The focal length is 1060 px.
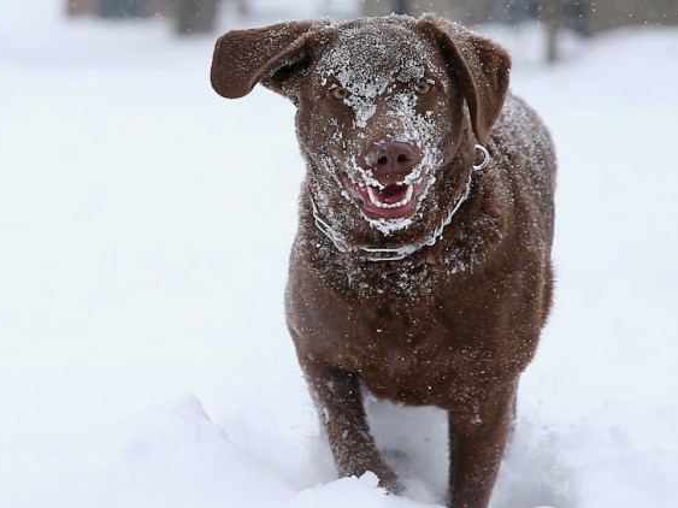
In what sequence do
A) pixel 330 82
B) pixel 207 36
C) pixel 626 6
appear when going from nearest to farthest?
pixel 330 82
pixel 626 6
pixel 207 36

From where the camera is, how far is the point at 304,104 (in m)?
3.25

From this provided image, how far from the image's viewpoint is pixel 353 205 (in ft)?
10.5

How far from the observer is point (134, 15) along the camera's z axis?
27426mm

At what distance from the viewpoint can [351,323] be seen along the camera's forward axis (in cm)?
323

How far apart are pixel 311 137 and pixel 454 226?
0.52 metres

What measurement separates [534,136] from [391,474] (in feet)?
4.99

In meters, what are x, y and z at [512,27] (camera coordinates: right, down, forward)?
(3.08, -4.03, 18.78)

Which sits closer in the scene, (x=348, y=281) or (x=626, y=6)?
(x=348, y=281)

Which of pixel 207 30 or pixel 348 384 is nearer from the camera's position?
pixel 348 384

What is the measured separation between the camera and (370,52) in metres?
3.08

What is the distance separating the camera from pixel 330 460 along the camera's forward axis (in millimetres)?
3937

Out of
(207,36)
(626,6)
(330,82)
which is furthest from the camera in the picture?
(207,36)

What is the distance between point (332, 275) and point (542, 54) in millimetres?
14489

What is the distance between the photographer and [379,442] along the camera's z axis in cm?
414

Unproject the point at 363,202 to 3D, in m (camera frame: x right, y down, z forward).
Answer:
(0.07, -0.15, 3.03)

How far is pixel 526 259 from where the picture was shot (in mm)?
3319

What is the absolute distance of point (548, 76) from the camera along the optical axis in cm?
1593

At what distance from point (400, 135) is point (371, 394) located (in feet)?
3.47

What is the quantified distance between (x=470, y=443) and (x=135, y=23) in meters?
24.5

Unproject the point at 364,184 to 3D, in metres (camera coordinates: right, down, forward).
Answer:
(0.07, -0.19, 2.95)

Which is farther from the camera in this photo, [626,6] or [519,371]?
[626,6]

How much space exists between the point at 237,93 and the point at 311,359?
90cm
